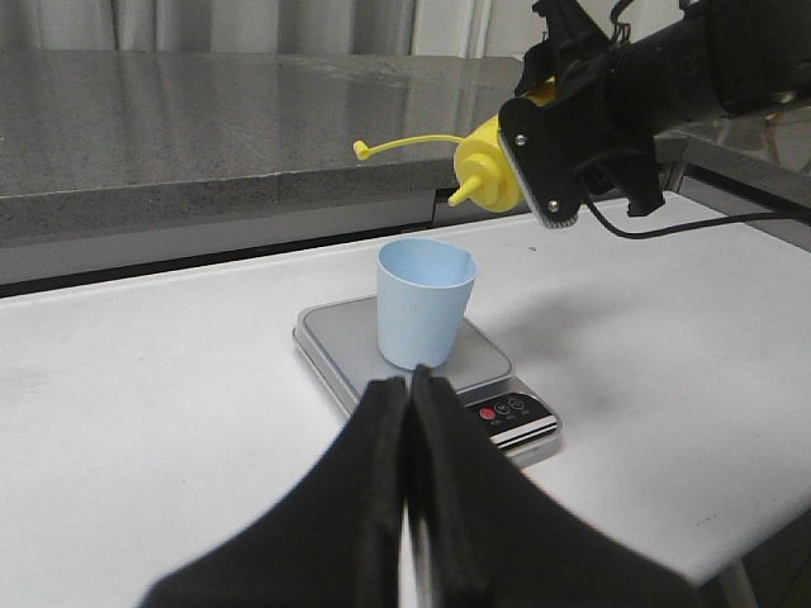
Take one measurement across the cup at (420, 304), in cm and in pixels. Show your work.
Real size ≈ 6.4 cm
Edge pixels: (378, 304), (465, 304)
Size in pixels = 465 - 378 = 87 px
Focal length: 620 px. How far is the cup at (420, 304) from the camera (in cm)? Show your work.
Depth = focal length * real size / size in pixels = 620 * 6.4 / 87 = 45.6 cm
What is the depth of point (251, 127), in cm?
76.1
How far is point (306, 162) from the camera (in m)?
0.668
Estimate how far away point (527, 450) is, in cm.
44.3
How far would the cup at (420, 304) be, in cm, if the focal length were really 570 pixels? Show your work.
Depth = focal length * real size / size in pixels = 570 * 6.4 / 87 = 41.9 cm
